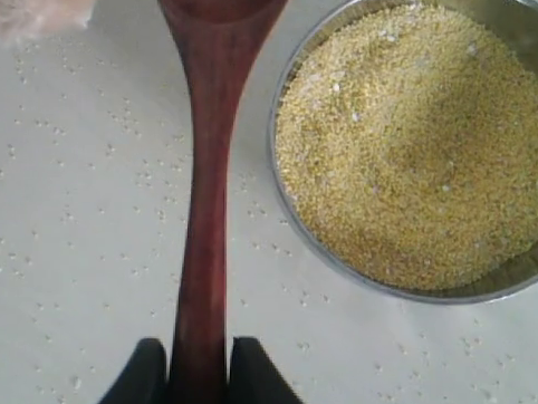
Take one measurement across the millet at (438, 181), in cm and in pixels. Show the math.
Real size ~ 12.3 cm
Edge pixels: (349, 25), (490, 271)
Size in pixels = sqrt((490 - 349)**2 + (271 - 25)**2) = 284 px
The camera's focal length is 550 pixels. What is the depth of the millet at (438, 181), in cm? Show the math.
Distance = focal length * real size / size in pixels = 550 * 12.3 / 284 = 23.8 cm
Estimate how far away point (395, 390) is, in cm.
27.5
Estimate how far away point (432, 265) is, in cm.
23.6
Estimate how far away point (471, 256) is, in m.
0.237
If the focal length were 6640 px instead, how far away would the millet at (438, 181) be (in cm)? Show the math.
Distance = focal length * real size / size in pixels = 6640 * 12.3 / 284 = 287.6 cm
